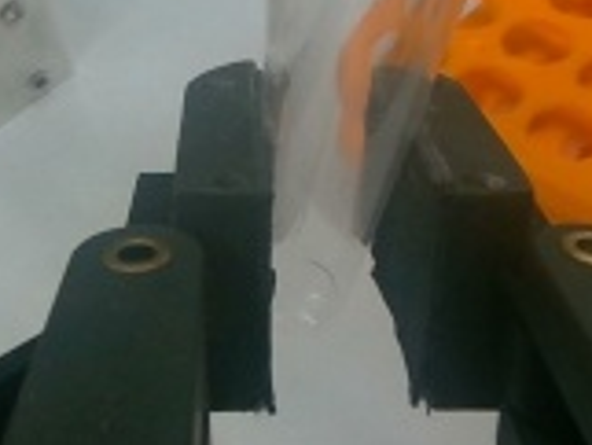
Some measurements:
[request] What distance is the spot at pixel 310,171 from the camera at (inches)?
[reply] 3.3 in
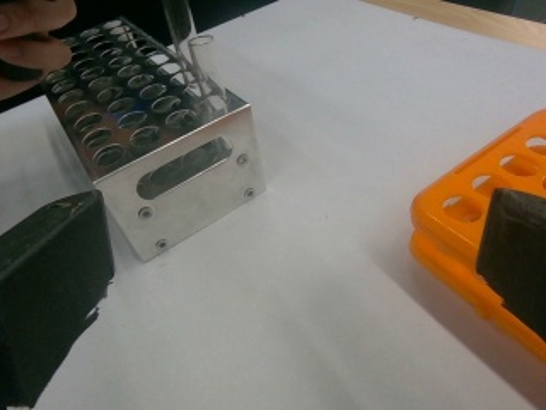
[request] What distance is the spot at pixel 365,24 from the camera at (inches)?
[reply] 17.7 in
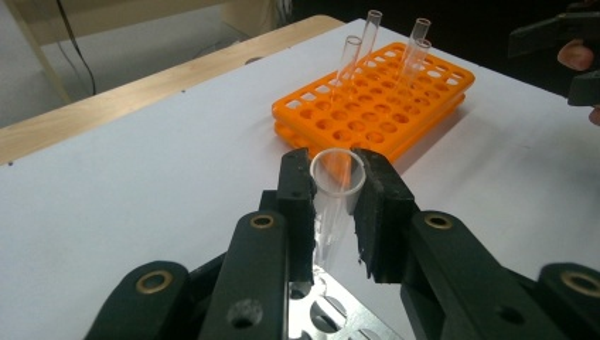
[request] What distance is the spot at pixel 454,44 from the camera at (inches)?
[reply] 41.8 in
